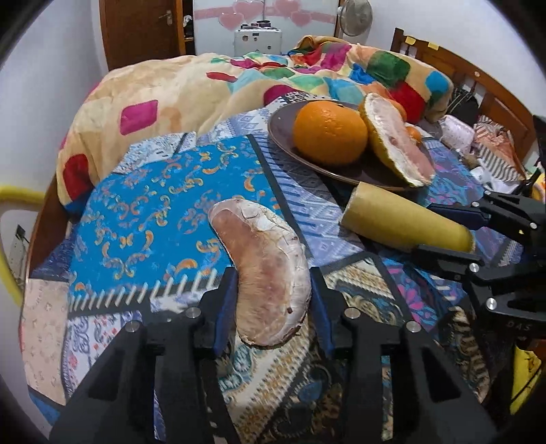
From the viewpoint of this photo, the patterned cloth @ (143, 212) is 154 millimeters away.
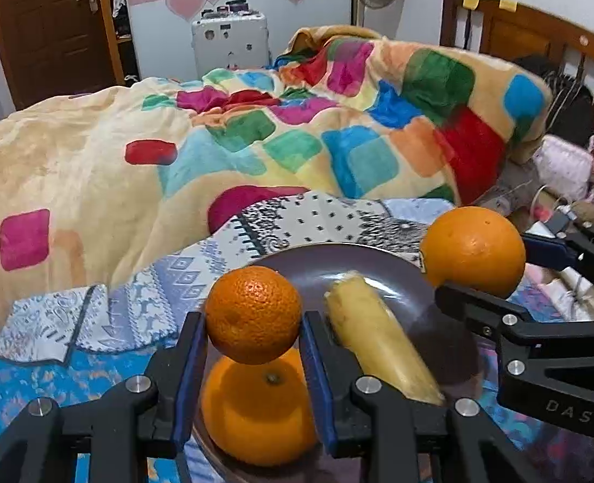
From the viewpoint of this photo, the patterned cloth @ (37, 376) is 222 millimeters away.
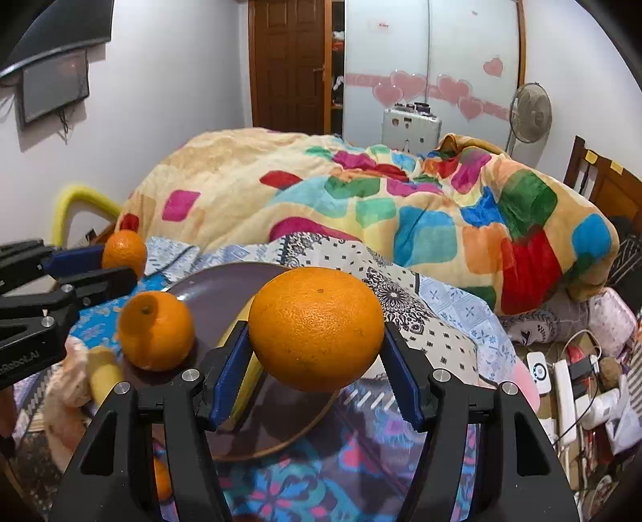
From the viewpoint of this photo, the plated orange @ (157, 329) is 146 millimeters away.
